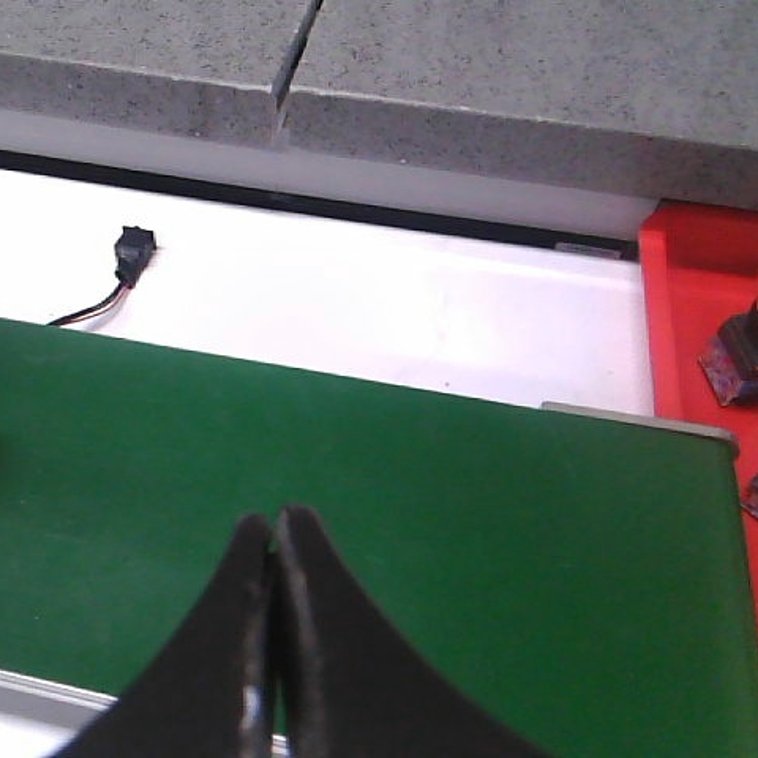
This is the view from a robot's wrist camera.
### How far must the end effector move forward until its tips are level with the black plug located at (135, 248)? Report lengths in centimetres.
36.4

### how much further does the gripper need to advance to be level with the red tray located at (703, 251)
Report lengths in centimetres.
34.8

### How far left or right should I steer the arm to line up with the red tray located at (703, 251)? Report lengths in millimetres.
right by 245

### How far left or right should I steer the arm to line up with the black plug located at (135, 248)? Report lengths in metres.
left by 0.086

